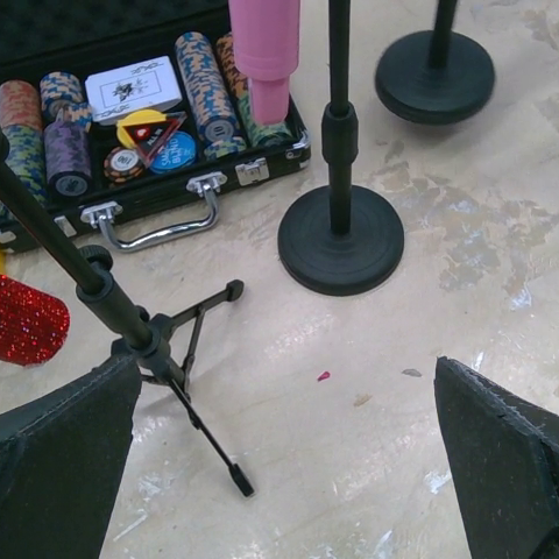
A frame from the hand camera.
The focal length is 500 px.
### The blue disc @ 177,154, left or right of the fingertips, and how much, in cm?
12.2 cm left.

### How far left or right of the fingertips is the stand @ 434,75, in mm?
119 mm right.

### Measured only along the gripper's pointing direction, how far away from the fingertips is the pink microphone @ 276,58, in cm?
Approximately 15.6 cm.

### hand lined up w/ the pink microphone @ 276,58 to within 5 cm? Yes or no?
Yes.

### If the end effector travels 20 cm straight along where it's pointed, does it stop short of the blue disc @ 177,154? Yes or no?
Yes.

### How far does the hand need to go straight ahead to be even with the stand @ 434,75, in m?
Approximately 0.363 m.

